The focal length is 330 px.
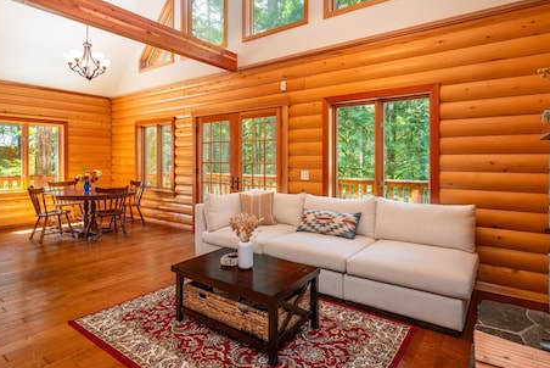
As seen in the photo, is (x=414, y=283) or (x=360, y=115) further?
(x=360, y=115)

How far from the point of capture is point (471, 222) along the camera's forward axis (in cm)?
305

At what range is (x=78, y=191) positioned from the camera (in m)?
5.72

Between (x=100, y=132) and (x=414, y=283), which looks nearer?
(x=414, y=283)

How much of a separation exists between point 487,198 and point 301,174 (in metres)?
2.24

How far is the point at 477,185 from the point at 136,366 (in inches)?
132

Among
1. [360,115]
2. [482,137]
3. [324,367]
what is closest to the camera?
[324,367]

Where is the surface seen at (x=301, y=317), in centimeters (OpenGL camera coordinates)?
(20, -98, -250)

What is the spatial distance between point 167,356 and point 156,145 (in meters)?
5.38

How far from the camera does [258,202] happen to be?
423 cm

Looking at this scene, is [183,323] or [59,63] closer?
[183,323]

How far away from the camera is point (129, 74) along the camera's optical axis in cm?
715

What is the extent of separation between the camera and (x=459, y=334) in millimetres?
2544

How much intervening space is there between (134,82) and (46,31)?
5.79 feet

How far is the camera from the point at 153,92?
265 inches

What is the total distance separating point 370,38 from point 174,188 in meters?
4.54

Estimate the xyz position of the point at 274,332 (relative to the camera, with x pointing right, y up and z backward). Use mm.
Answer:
(-2, -933, -2154)

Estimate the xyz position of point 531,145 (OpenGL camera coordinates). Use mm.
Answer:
(2396, 368, -3009)

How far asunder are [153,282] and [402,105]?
11.3ft

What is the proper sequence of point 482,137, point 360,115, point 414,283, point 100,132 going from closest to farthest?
point 414,283
point 482,137
point 360,115
point 100,132

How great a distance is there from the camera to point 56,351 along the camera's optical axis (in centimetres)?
236

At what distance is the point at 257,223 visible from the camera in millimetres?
2632

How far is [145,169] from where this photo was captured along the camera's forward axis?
7.24 meters
